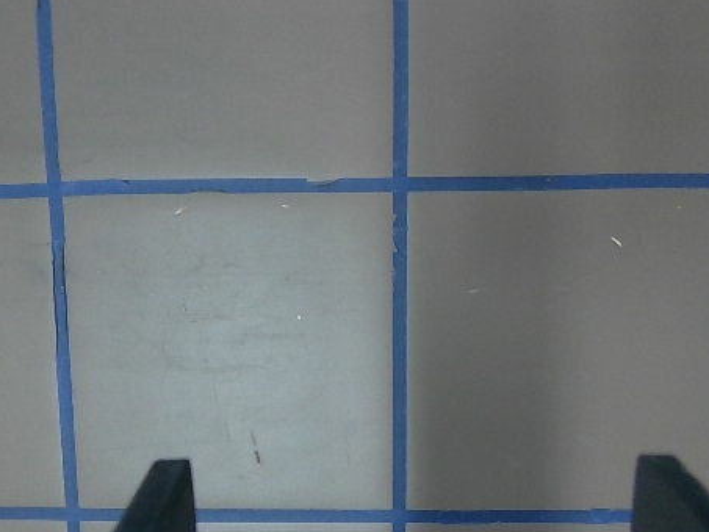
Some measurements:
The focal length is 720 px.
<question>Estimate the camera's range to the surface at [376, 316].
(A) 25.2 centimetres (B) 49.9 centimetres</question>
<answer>B</answer>
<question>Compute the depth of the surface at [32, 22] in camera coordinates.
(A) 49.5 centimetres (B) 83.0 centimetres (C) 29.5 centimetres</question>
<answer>A</answer>
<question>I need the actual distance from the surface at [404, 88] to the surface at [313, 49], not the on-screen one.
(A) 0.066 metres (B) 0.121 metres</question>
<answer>A</answer>
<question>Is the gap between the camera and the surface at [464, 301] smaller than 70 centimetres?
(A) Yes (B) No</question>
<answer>A</answer>
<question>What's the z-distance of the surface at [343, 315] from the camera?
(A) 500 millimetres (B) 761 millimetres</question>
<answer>A</answer>
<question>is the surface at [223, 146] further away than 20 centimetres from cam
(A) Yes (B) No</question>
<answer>A</answer>
